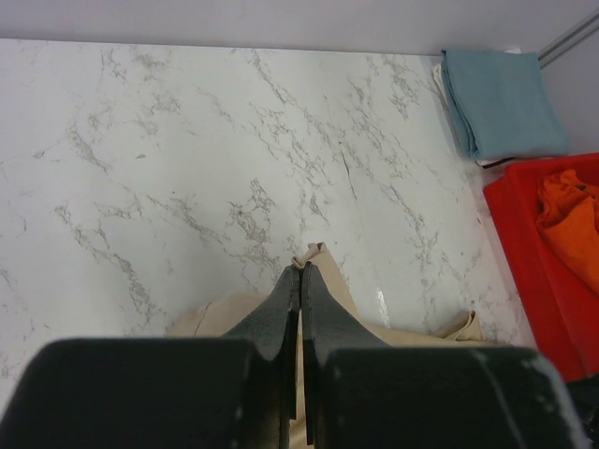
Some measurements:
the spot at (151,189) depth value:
0.47 metres.
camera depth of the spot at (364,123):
0.62 metres.
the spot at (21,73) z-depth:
0.45 metres.
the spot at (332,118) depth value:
0.60 metres.
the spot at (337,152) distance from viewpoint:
0.58 metres.
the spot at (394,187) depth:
0.61 metres.
